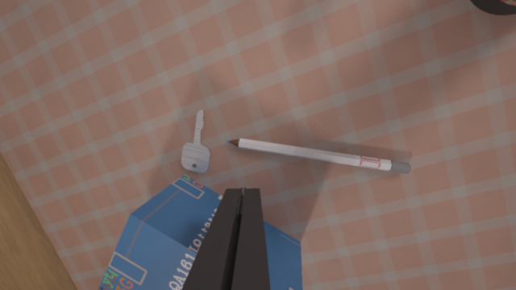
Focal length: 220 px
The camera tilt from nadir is 16 deg.
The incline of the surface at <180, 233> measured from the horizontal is 90 deg.
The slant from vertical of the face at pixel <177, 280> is 90 deg.
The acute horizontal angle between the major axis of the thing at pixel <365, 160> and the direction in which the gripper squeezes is 8 deg.
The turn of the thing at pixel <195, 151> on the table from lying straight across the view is 79 deg.
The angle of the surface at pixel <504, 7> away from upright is 0 deg.
